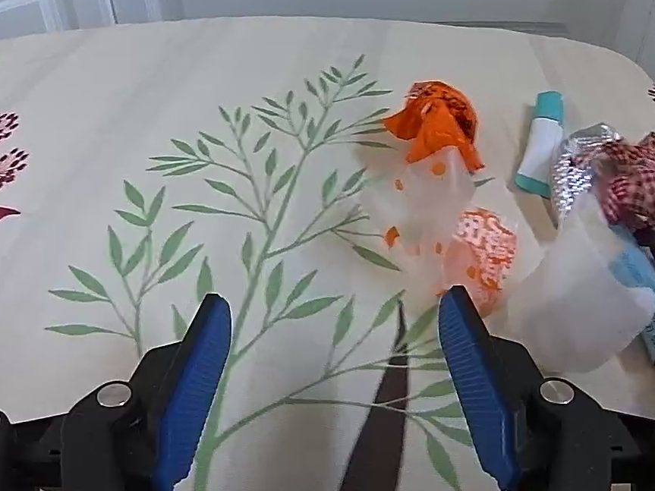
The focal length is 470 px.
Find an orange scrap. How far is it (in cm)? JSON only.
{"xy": [439, 118], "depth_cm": 20.3}
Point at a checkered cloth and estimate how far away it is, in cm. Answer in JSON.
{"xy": [640, 186], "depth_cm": 18.0}
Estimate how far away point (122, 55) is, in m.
0.351
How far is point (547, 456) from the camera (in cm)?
6.5
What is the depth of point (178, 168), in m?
0.235
